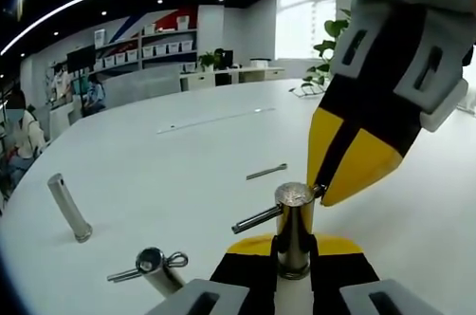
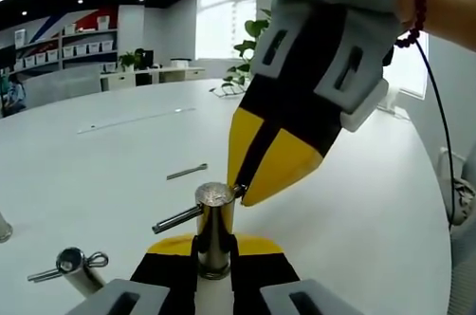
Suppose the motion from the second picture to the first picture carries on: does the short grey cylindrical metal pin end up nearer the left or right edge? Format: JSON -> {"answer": "right"}
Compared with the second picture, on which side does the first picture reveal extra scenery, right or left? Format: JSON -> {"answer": "left"}
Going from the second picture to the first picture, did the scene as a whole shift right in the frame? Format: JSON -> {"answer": "yes"}
